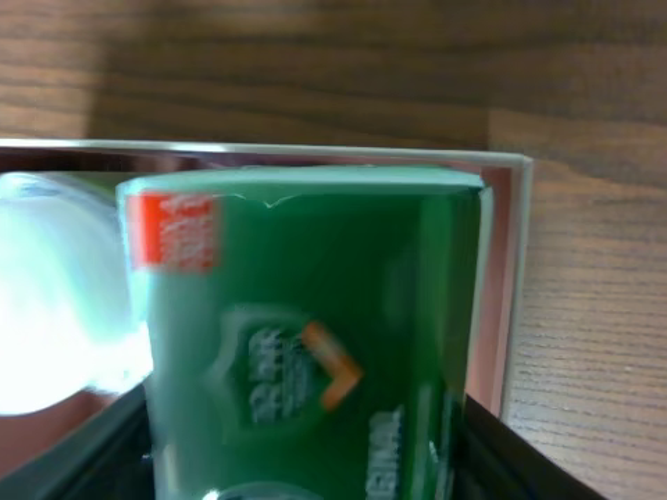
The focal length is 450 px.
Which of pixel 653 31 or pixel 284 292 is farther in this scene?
pixel 653 31

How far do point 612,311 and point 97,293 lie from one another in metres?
0.17

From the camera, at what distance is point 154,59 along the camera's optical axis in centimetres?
19.7

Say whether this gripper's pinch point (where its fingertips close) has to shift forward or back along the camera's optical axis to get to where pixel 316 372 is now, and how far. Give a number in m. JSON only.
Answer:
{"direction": "back", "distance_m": 0.025}

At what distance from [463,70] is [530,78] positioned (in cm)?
2.3

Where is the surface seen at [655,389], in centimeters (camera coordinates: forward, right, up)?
(17.2, 11.6, -5.1)

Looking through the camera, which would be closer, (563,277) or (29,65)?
(563,277)

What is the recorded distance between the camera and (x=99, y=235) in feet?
0.29

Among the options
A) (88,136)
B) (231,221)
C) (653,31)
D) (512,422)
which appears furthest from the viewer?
(88,136)

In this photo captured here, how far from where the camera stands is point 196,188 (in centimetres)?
6.4

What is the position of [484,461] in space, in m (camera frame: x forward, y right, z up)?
(0.073, 0.024, -0.034)

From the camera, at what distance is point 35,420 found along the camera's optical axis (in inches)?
7.75

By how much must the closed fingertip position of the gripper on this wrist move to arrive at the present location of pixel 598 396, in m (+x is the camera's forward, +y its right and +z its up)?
(0.082, 0.107, -0.021)

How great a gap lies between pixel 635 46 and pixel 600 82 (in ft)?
0.05

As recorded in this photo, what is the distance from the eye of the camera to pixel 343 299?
6.8 cm

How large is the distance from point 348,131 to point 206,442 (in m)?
0.14

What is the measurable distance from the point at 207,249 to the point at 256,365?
0.02m

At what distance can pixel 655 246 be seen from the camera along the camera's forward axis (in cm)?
16.5

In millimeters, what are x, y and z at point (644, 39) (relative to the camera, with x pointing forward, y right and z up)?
(156, 102, 70)

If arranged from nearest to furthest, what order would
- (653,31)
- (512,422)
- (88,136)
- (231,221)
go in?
(231,221)
(653,31)
(512,422)
(88,136)

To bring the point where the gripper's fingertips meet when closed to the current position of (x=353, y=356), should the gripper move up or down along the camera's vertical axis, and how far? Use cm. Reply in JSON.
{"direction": "up", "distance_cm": 1.8}

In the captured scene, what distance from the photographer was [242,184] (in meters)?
0.07

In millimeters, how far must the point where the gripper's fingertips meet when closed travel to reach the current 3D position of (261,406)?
26

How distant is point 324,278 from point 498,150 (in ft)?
0.42

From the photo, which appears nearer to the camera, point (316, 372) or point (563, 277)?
point (316, 372)

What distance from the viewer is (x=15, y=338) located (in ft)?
0.24

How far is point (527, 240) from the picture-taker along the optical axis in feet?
0.57
